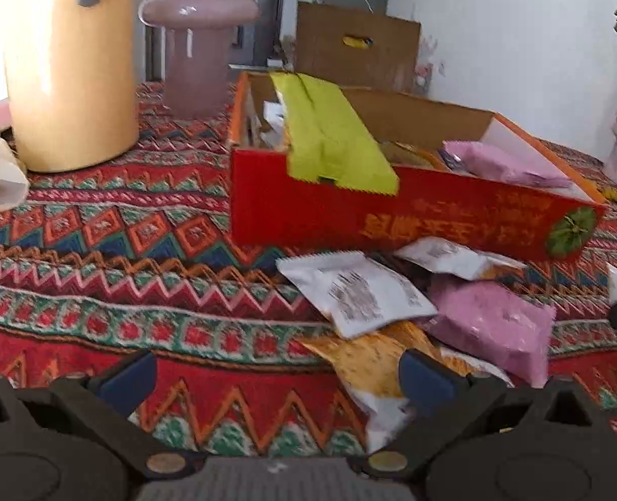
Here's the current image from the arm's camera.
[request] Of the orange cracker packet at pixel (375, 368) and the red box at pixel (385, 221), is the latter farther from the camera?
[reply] Yes
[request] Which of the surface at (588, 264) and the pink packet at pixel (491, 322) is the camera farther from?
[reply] The surface at (588, 264)
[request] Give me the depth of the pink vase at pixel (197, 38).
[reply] 15.3in
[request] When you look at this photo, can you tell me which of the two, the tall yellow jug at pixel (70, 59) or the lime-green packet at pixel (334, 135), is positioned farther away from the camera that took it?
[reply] The tall yellow jug
